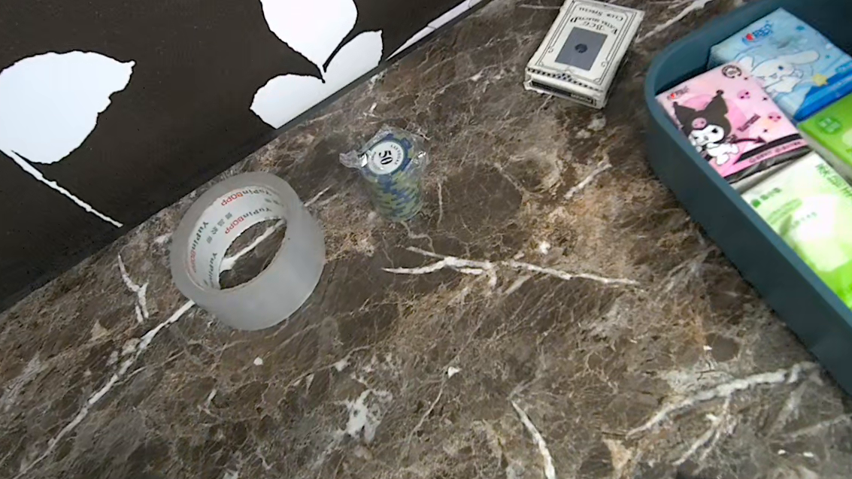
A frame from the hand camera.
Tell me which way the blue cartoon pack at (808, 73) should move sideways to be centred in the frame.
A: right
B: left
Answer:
B
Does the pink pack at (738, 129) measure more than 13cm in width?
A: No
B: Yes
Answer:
A
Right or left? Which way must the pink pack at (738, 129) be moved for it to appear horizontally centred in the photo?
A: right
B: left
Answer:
B
